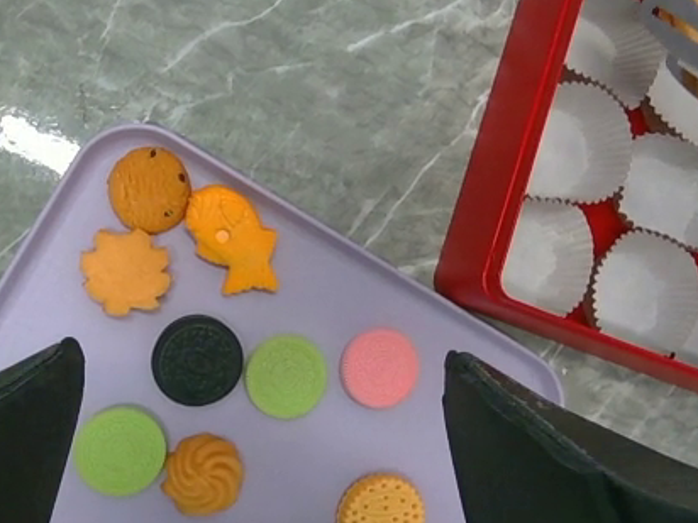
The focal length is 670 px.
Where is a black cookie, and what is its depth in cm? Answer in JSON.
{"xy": [197, 359], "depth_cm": 33.3}
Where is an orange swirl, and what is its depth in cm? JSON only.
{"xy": [205, 469], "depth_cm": 33.4}
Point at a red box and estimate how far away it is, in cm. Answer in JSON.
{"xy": [532, 60], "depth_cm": 35.3}
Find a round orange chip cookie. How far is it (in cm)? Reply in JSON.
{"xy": [382, 508], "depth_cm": 35.7}
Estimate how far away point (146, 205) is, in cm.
33.1
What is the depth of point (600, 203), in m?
0.392
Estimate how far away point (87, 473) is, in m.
0.324
